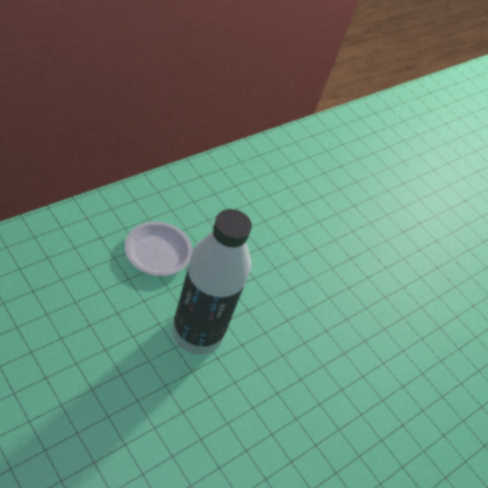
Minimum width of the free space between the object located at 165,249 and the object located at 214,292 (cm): 4
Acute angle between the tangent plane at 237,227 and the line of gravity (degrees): 90
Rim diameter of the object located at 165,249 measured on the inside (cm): 6
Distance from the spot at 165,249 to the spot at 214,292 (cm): 16
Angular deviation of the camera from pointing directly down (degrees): 40
